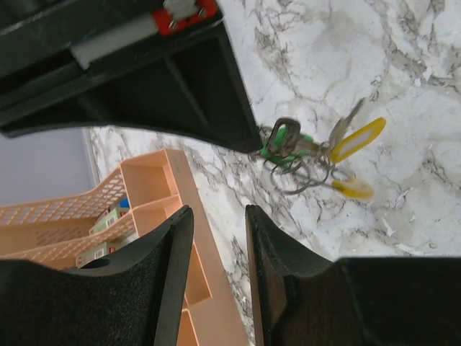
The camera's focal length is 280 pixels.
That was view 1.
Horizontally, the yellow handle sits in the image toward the right.
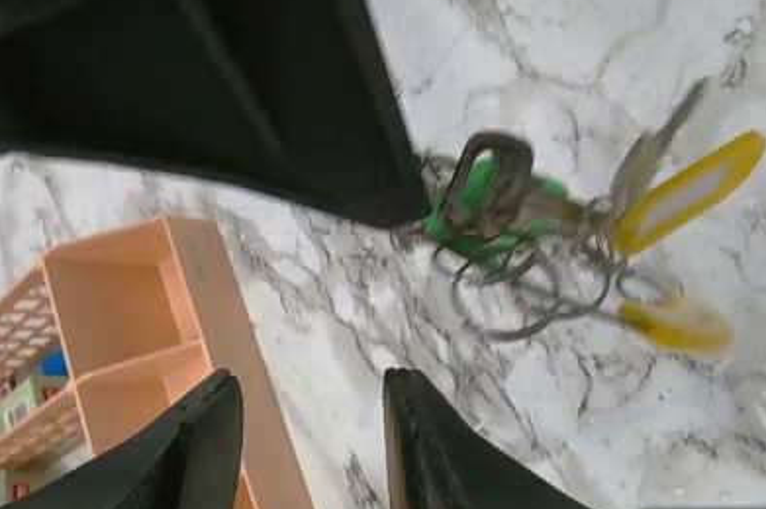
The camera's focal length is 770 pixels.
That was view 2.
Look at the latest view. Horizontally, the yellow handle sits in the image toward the right.
